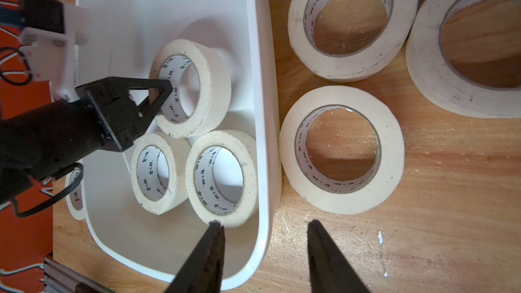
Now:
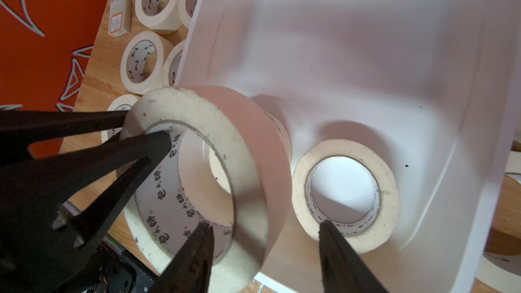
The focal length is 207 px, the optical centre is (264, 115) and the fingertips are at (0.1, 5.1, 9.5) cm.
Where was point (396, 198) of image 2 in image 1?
[251, 166]
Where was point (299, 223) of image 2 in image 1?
[198, 216]
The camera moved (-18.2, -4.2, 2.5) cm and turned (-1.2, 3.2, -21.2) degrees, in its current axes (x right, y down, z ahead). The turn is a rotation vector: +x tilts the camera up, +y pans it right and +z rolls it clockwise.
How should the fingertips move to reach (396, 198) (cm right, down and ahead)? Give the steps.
Same point in image 1: (251, 166)
Lens distortion: small
Corrected for the turn = (251, 166) rotated by (1.2, -3.2, 21.2) degrees = (223, 152)
Shift in x = 223 - 396 = -173 px
Pixels from centre = 223 - 264 = -41 px
Depth = (focal length * move right - pixels from centre * move ahead) / shift = (207 * (-18.2) - (-41) * 2.5) / (-173) = (-3767.4 - (-102.5)) / (-173) = -3664.9 / (-173) = 21.2 cm
Right of the camera ~ 13.5 cm
Down from the camera ~ 8.0 cm
From the fingertips = (right, down, depth) - fingertips = (13.5, 8.0, 21.2) - (0.1, 5.1, 9.5) = (13.4, 2.9, 11.7) cm
Is that point where the fingertips would close? no
